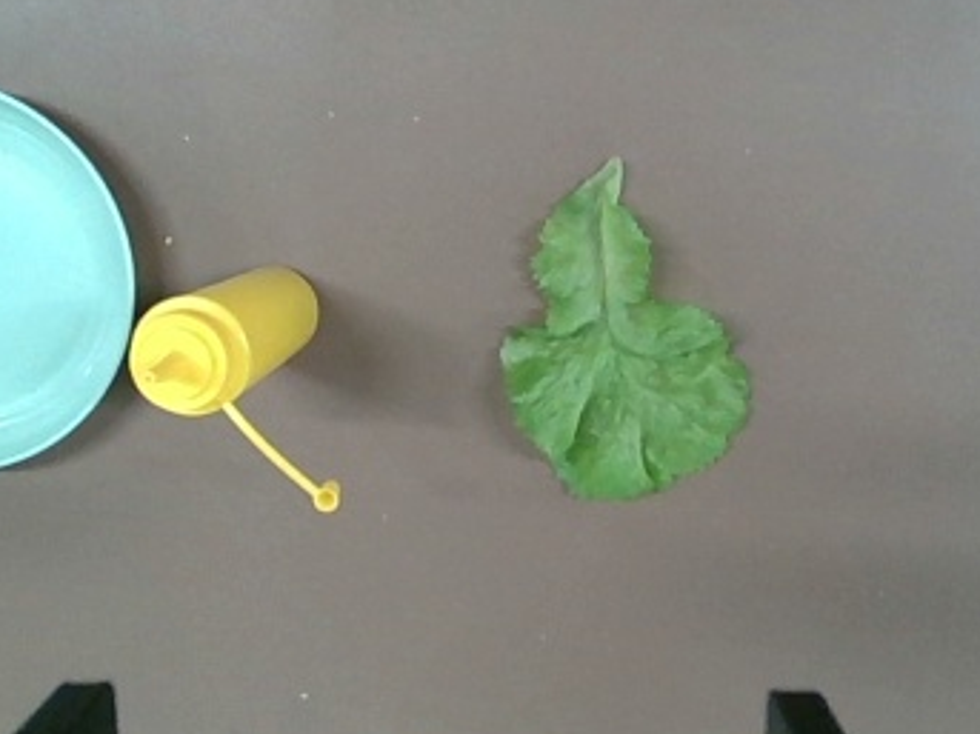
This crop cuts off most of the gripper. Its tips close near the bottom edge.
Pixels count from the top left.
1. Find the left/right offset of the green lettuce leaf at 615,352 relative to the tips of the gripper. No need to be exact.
Right by 6 centimetres.
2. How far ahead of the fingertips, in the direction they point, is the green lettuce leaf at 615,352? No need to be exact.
40 centimetres.
